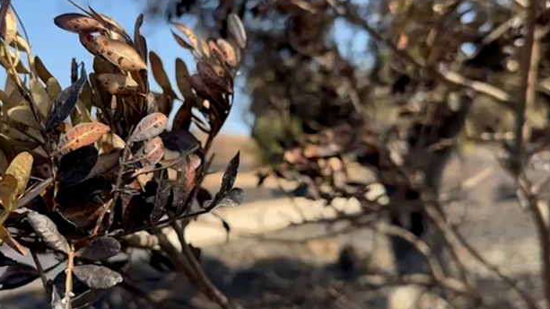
Q1. distance camera the curled dry leaf at (114,52)
A1. 61.7 cm

Q2. How far is the leaf cluster at (56,165) from where the picture was taken?
A2. 60.3 cm

Q3. What's the camera depth reading for the surface at (25,139)?
A3. 63.2 cm

Q4. How far apart, point to point, are the leaf cluster at (56,165) and the surface at (68,217)?
A4. 4.1 cm

Q5. How far off is the surface at (68,217) from whoever took this picture?
A5. 62.9 cm

Q6. What's the distance from my viewpoint to the surface at (96,248)?
A6. 60.8 cm

Q7. The surface at (17,277) — depth?
A7. 67.3 cm

